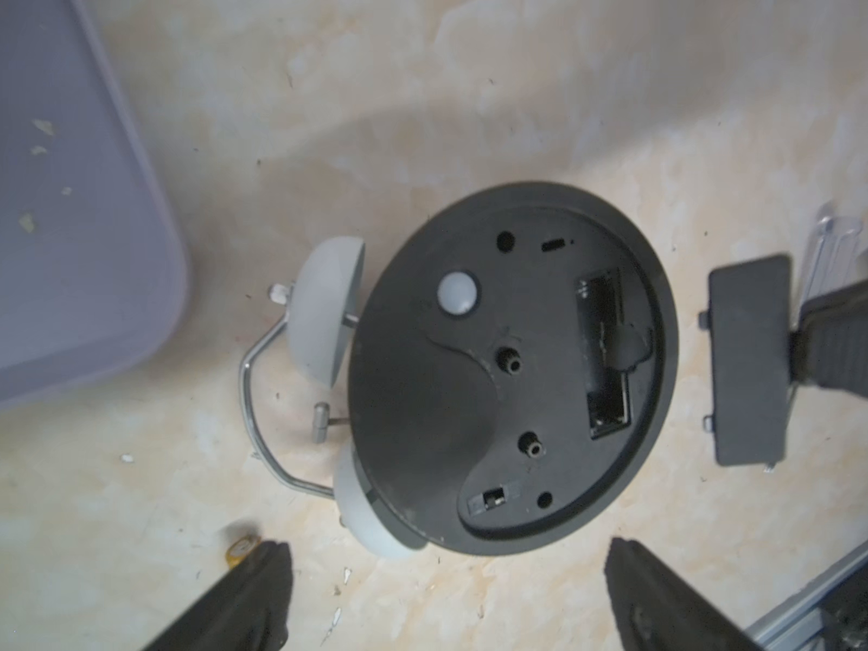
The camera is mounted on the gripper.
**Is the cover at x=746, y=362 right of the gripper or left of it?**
right

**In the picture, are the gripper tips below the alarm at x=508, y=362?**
yes

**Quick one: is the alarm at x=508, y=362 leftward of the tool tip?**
no

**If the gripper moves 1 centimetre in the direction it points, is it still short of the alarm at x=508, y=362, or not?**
yes

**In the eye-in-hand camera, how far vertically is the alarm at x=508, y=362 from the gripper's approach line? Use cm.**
up by 3.4 centimetres

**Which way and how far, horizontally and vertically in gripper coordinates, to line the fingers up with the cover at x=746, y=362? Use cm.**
right by 7.0 centimetres and up by 4.8 centimetres

